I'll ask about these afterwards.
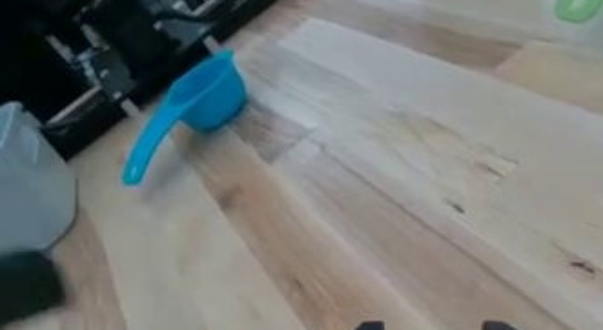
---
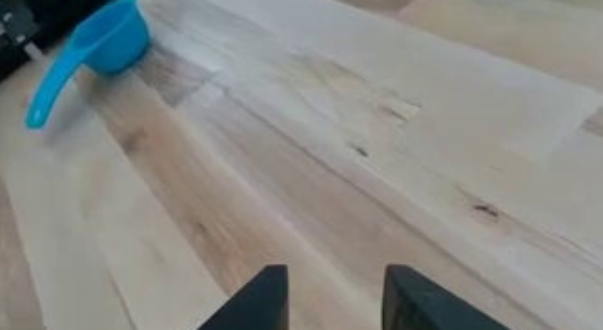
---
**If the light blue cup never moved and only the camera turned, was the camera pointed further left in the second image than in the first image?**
No.

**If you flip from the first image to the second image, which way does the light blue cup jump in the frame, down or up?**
Up.

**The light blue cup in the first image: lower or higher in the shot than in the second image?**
Lower.

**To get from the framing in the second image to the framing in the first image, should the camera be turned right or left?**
Left.

